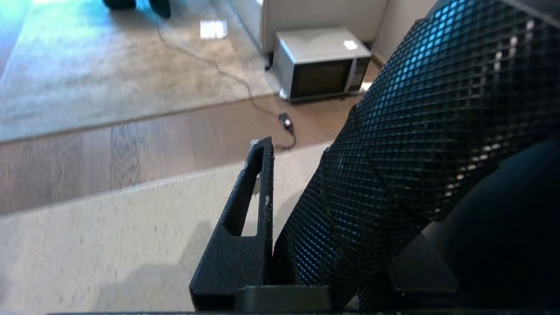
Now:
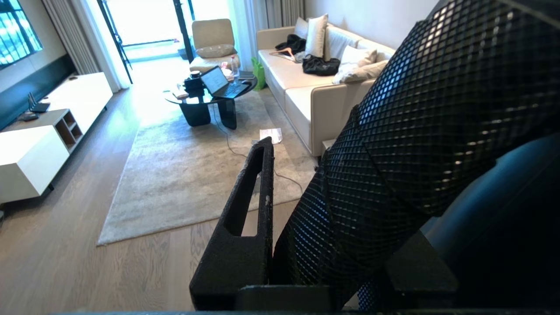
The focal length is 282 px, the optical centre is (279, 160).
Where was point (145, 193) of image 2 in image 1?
[45, 86]
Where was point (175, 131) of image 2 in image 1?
[87, 13]
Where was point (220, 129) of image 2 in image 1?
[149, 17]
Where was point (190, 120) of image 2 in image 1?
[108, 2]
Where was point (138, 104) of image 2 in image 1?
out of view
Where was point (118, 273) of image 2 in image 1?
[10, 179]
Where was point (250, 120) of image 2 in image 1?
[188, 9]
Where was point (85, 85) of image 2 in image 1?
out of view
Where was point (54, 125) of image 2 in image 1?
out of view
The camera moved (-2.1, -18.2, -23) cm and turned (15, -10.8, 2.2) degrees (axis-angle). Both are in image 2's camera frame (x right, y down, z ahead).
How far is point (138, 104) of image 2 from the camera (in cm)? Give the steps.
In image 1: out of view, so can't triangulate
Estimated depth ≈ 384.9 cm
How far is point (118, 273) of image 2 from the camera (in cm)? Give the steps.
In image 1: (10, 179)
Lens distortion: small
With the camera's turn undone = (10, 179) rotated by (-15, 10.8, -2.2) degrees = (88, 257)
Disparity in x = 88 - 118 = -30 px
Pixels from centre = 88 - 279 = -191 px
Depth = (focal length · move right - pixels from centre · move ahead) / disparity = (282 · (-2.1) - (-191) · (-23)) / (-30) = (-592.2 - 4393) / (-30) = -4985.2 / (-30) = 166.2 cm
